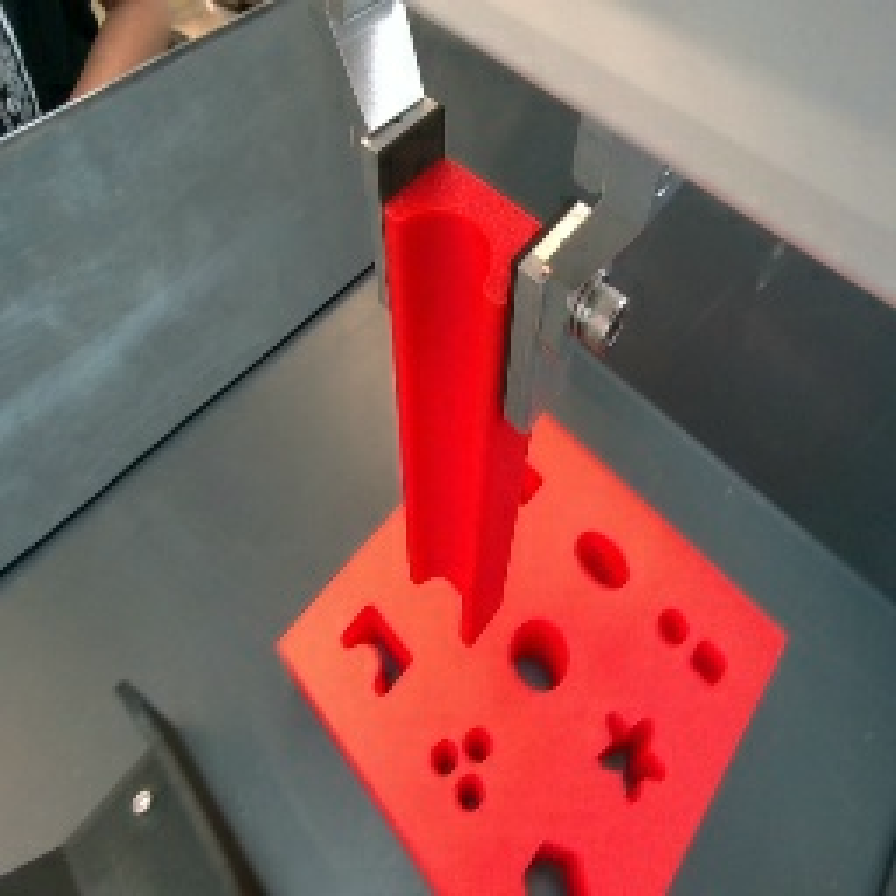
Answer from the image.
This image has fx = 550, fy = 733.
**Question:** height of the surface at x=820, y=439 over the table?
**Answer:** About 65 millimetres

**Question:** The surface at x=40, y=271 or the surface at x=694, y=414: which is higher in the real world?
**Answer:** The surface at x=40, y=271

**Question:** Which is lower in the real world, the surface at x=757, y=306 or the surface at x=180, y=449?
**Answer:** The surface at x=180, y=449

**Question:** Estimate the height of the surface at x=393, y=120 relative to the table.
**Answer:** About 307 millimetres

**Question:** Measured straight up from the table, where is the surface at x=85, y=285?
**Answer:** About 78 millimetres

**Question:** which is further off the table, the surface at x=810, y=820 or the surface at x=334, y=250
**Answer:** The surface at x=334, y=250

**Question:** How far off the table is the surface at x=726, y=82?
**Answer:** About 342 millimetres

